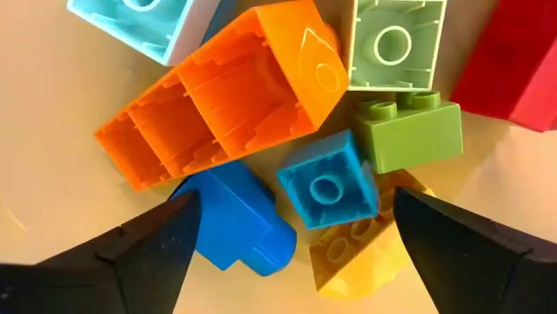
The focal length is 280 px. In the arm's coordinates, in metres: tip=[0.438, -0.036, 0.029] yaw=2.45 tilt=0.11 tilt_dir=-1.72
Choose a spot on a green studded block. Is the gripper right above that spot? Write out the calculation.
Green studded block: pixel (409, 129)
Going straight down, the gripper lands at: (304, 196)
Offset right in the image ≈ 0.037 m
Offset up in the image ≈ 0.028 m
Image right, in the arm's axes = (cos(yaw), sin(yaw)) = (cos(2.45), sin(2.45)) = (-0.770, 0.638)
Image up, in the arm's axes = (-sin(yaw), cos(yaw)) = (-0.638, -0.770)
Move = offset right · image right + offset up · image up = 0.037 · (-0.770, 0.638) + 0.028 · (-0.638, -0.770) = (-0.046, 0.002) m
Goal = tip + move = (0.438, -0.036) + (-0.046, 0.002) = (0.392, -0.034) m
Distance to move = √((-0.046)² + 0.002²) = 0.046 m
Lined up (within 0.02 m)? 0.046 ≥ 0.02, so no
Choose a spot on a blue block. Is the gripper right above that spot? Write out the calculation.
Blue block: pixel (325, 178)
Going straight down, the gripper lands at: (304, 196)
Offset right in the image ≈ 0.009 m
Offset up in the image ≈ 0.008 m
Image right, in the arm's axes = (cos(yaw), sin(yaw)) = (cos(2.45), sin(2.45)) = (-0.770, 0.638)
Image up, in the arm's axes = (-sin(yaw), cos(yaw)) = (-0.638, -0.770)
Move = offset right · image right + offset up · image up = 0.009 · (-0.770, 0.638) + 0.008 · (-0.638, -0.770) = (-0.012, 0.000) m
Goal = tip + move = (0.438, -0.036) + (-0.012, 0.000) = (0.426, -0.036) m
Distance to move = √((-0.012)² + 0.000²) = 0.012 m
Lined up (within 0.02 m)? 0.012 < 0.02, so yes
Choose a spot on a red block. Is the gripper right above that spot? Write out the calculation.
Red block: pixel (506, 90)
Going straight down, the gripper lands at: (304, 196)
Offset right in the image ≈ 0.071 m
Offset up in the image ≈ 0.042 m
Image right, in the arm's axes = (cos(yaw), sin(yaw)) = (cos(2.45), sin(2.45)) = (-0.770, 0.638)
Image up, in the arm's axes = (-sin(yaw), cos(yaw)) = (-0.638, -0.770)
Move = offset right · image right + offset up · image up = 0.071 · (-0.770, 0.638) + 0.042 · (-0.638, -0.770) = (-0.081, 0.013) m
Goal = tip + move = (0.438, -0.036) + (-0.081, 0.013) = (0.357, -0.023) m
Distance to move = √((-0.081)² + 0.013²) = 0.082 m
Lined up (within 0.02 m)? 0.082 ≥ 0.02, so no
